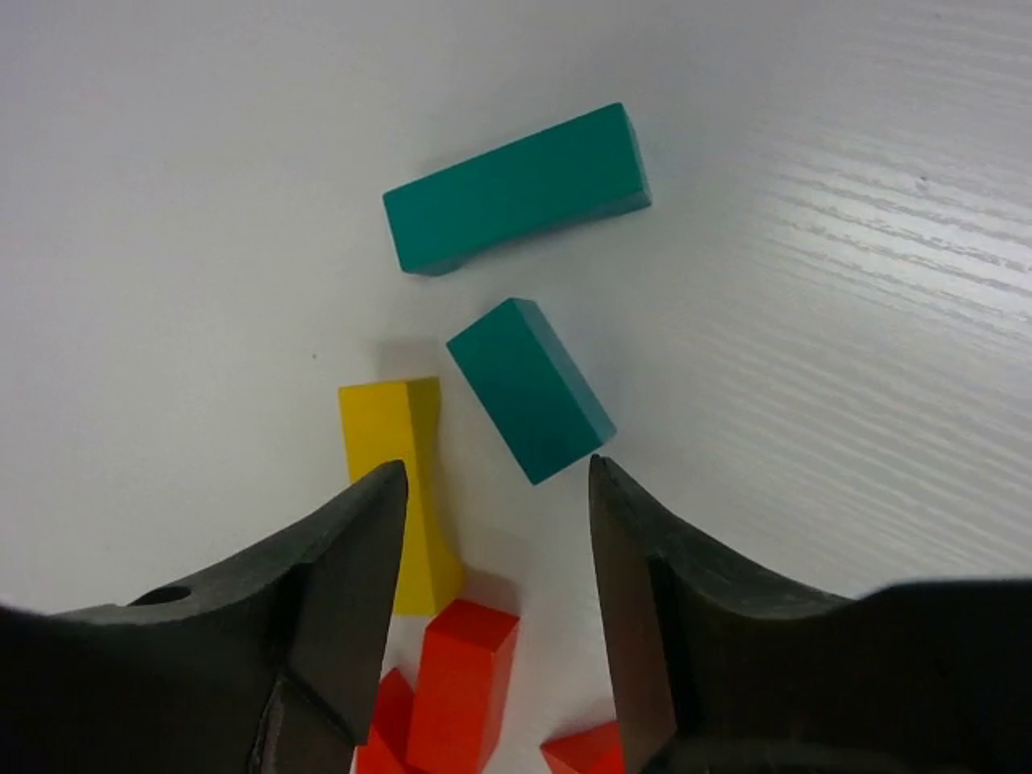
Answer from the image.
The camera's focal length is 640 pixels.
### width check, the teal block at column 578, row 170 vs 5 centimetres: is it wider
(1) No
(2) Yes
(1)

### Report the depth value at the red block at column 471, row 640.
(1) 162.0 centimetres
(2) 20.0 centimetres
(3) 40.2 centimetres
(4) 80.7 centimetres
(2)

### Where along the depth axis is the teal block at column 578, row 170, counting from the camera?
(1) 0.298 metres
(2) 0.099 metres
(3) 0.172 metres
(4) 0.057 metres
(3)

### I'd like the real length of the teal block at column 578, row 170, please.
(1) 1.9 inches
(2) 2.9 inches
(2)

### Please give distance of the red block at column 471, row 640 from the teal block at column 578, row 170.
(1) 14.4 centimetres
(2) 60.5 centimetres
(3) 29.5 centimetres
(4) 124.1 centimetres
(1)

